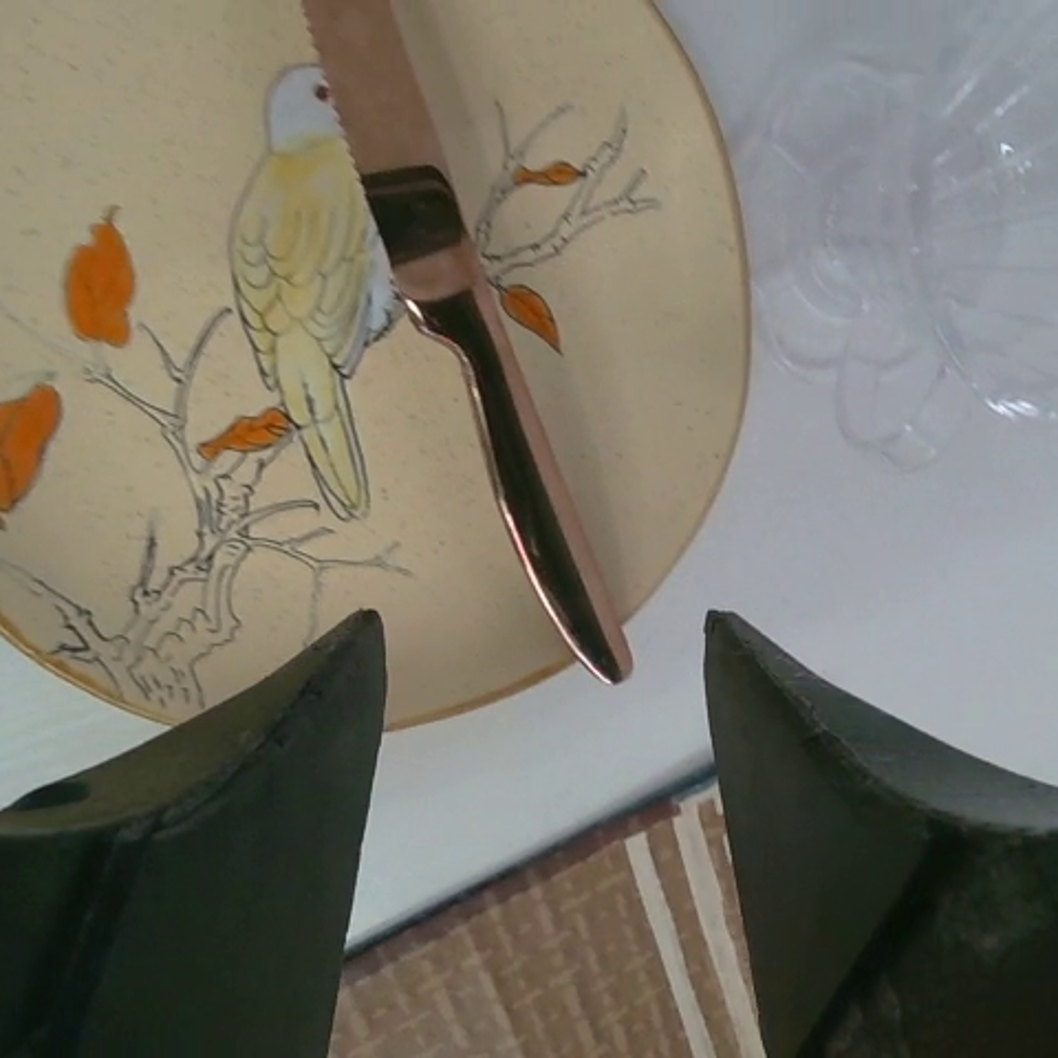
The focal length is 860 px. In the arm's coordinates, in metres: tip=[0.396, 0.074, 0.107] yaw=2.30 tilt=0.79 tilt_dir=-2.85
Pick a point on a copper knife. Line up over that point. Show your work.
Copper knife: pixel (508, 441)
Going straight down, the gripper lands at: (423, 550)
Gap right in the image ≈ 0.015 m
Gap up in the image ≈ 0.029 m
Image right, in the arm's axes = (cos(yaw), sin(yaw)) = (cos(2.30), sin(2.30)) = (-0.666, 0.746)
Image up, in the arm's axes = (-sin(yaw), cos(yaw)) = (-0.746, -0.666)
Move = gap right * image right + gap up * image up = 0.015 * (-0.666, 0.746) + 0.029 * (-0.746, -0.666) = (-0.032, -0.008) m
Goal = tip + move = (0.396, 0.074) + (-0.032, -0.008) = (0.364, 0.066) m
Length of the move = sqrt((-0.032)^2 + (-0.008)^2) = 0.033 m
Lined up to begin with (within 0.02 m)? 0.033 >= 0.02, so no
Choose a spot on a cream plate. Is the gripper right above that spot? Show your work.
Cream plate: pixel (111, 508)
Going straight down, the gripper lands at: (423, 550)
Gap right in the image ≈ -0.072 m
Gap up in the image ≈ 0.016 m
Image right, in the arm's axes = (cos(yaw), sin(yaw)) = (cos(2.30), sin(2.30)) = (-0.666, 0.746)
Image up, in the arm's axes = (-sin(yaw), cos(yaw)) = (-0.746, -0.666)
Move = gap right * image right + gap up * image up = -0.072 * (-0.666, 0.746) + 0.016 * (-0.746, -0.666) = (0.036, -0.064) m
Goal = tip + move = (0.396, 0.074) + (0.036, -0.064) = (0.432, 0.010) m
Length of the move = sqrt(0.036^2 + (-0.064)^2) = 0.073 m
Lined up (within 0.02 m)? 0.073 >= 0.02, so no
